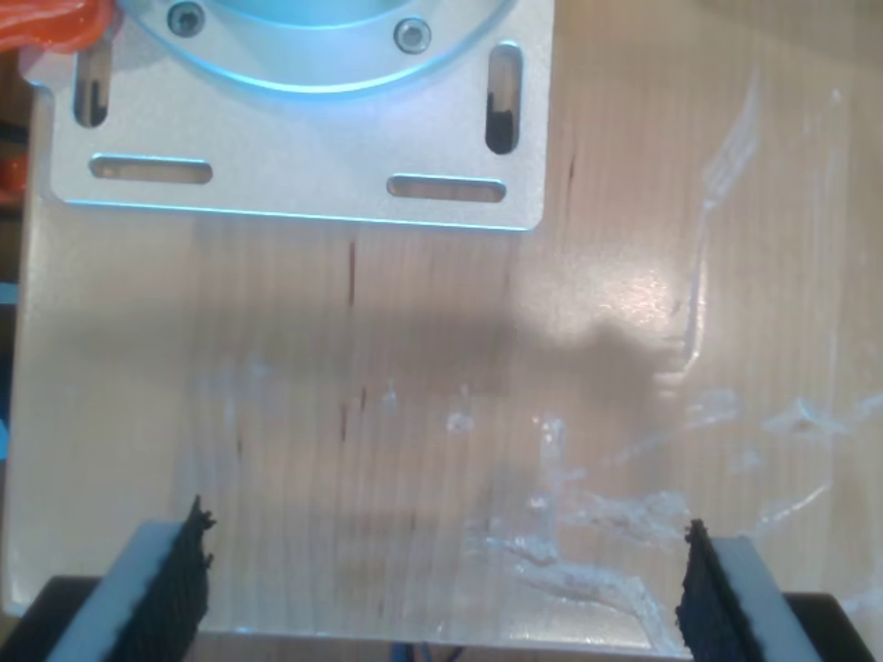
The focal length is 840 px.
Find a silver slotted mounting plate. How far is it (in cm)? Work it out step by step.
Location: (297, 145)
Endpoints: (54, 115), (547, 115)
Apparent size = 547 − 54 = 493 px
Real size ≈ 12.4 cm
Distance from the camera = focal length × real size ÷ apparent size = 840 × 12.4 ÷ 493 = 21.1 cm
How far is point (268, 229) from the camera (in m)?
0.219
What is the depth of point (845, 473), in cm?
22.7
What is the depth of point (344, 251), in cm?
22.0
